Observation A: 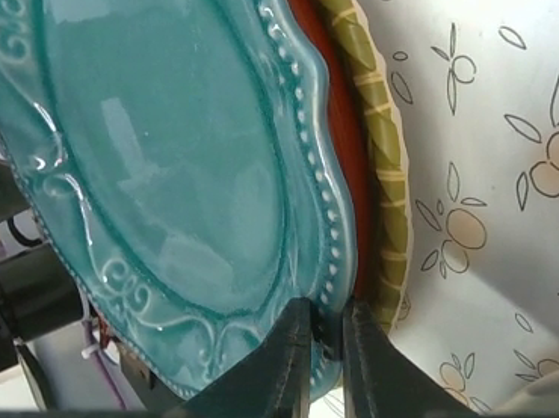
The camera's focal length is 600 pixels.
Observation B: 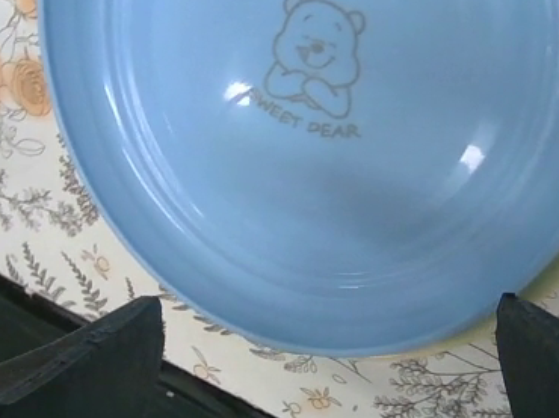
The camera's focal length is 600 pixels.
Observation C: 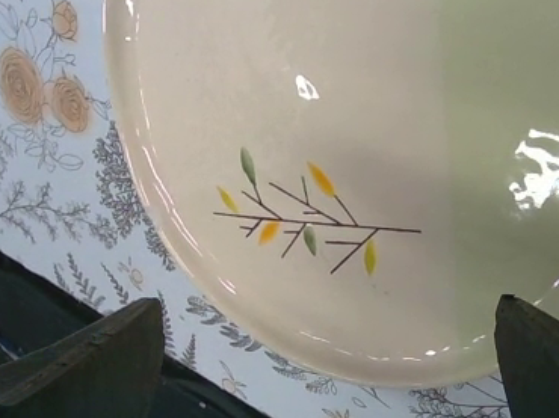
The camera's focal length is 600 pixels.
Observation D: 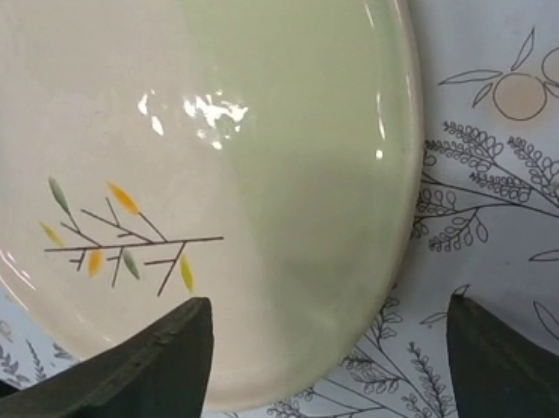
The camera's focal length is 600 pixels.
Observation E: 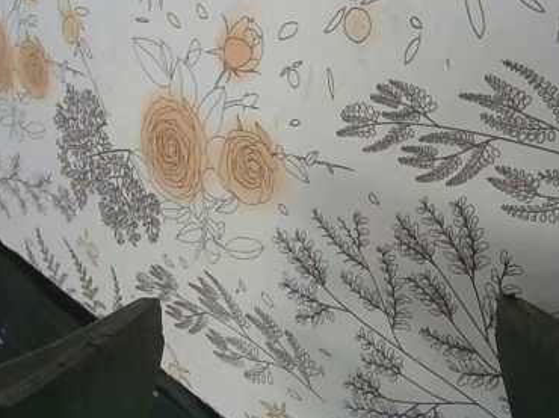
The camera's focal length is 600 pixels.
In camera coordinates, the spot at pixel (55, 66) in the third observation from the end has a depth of 300 mm.
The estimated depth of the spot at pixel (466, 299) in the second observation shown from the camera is 179 mm.
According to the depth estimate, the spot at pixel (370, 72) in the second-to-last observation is 139 mm from the camera.
